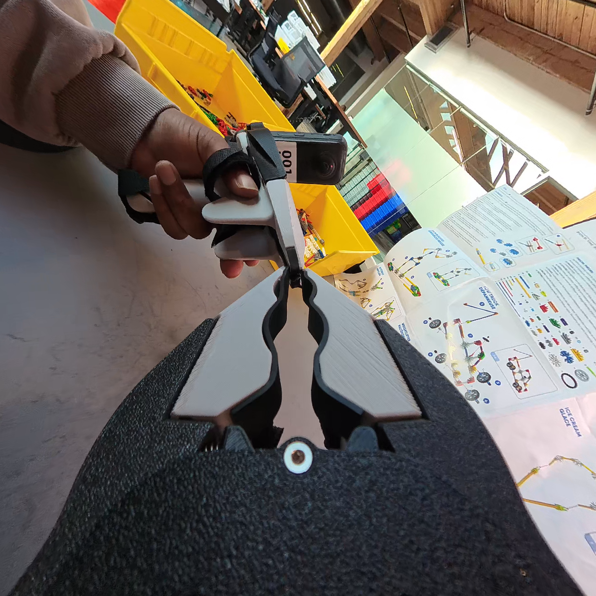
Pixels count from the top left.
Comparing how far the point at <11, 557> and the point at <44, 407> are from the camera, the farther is the point at <44, 407>.
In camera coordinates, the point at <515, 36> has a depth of 373.1 cm.
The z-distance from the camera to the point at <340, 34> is 434.8 cm.
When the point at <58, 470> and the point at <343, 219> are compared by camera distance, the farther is the point at <343, 219>.
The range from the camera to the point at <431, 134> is 453.6 cm.
